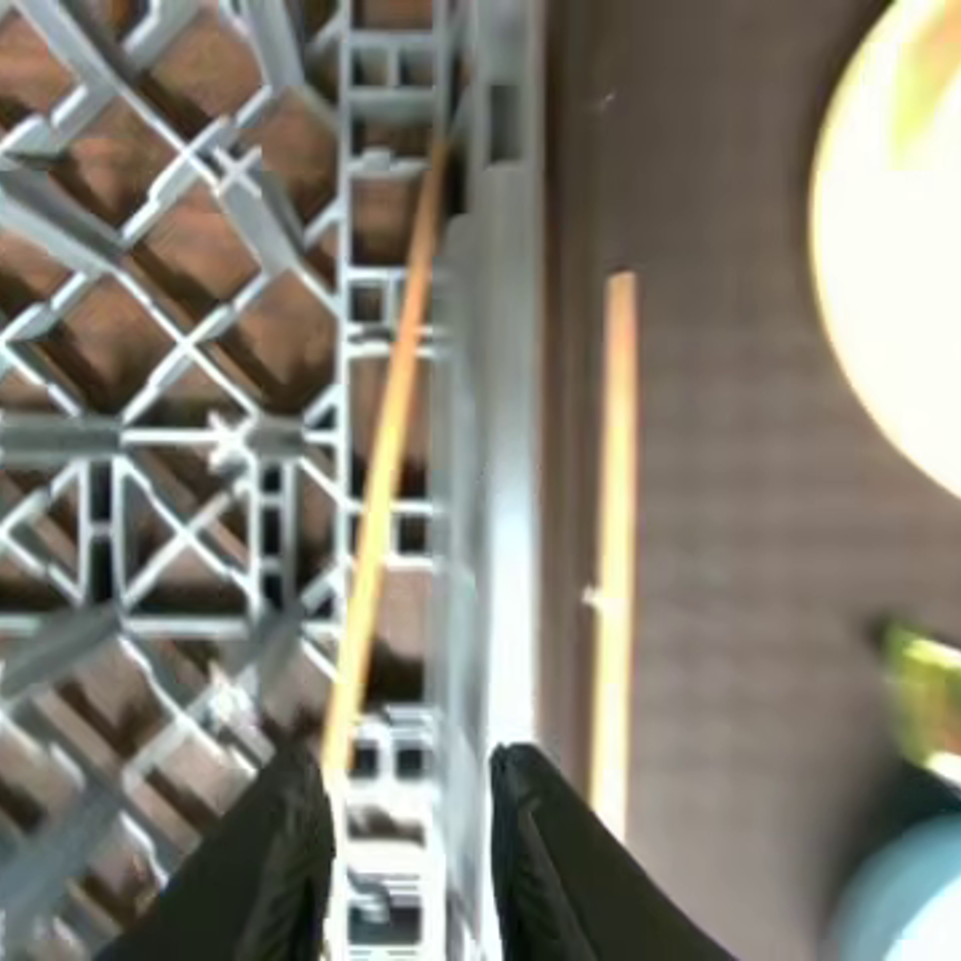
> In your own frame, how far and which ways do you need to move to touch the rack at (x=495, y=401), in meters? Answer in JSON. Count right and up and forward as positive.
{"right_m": 0.020, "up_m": 0.013, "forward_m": 0.086}
